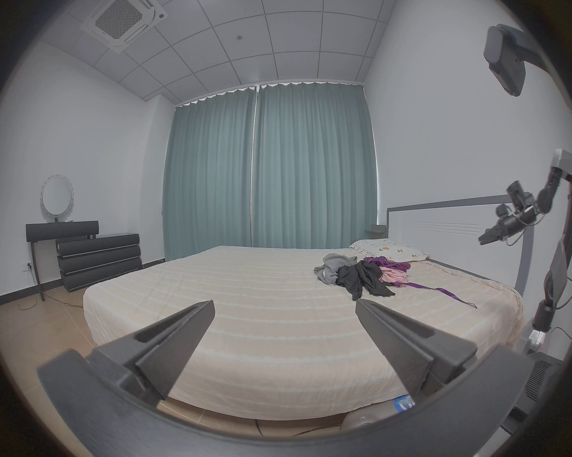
Operator: is the point at (411, 305) more distant from the lens than the point at (169, 179)
Robot: No
Operator: Is it the point at (364, 279) or the point at (361, 98) that's closer to the camera? Answer in a sentence.
Robot: From the camera's viewpoint, the closer of the point at (364, 279) and the point at (361, 98) is the point at (364, 279).
Operator: how far between the point at (330, 175) and the point at (171, 250)
Roughly is fine. Answer in a sentence.
Robot: The point at (330, 175) and the point at (171, 250) are 2.7 metres apart.
Operator: please estimate depth for the point at (159, 169)
Roughly is fine. Answer in a sentence.
Robot: The range from the camera to the point at (159, 169) is 2.0 metres.
Operator: Quick one: depth of the point at (171, 250)? Roughly is fine. Answer in a sentence.
Robot: The camera sees the point at (171, 250) at a depth of 2.2 metres.
Operator: Can you tell how far the point at (330, 175) is from the camera? Roughly is fine. Answer in a sentence.
Robot: The camera is separated from the point at (330, 175) by 1.9 metres.
Operator: Measure the point at (159, 169) to the point at (411, 305), straight line. Roughly is fine. Answer in a sentence.
Robot: The Euclidean distance from the point at (159, 169) to the point at (411, 305) measures 3.3 metres.
Operator: What's the as-the-crow-flies distance from the point at (361, 98) to the point at (169, 179)? Roughly is fine. Answer in a sentence.
Robot: The real-world distance between the point at (361, 98) and the point at (169, 179) is approximately 3.3 metres.
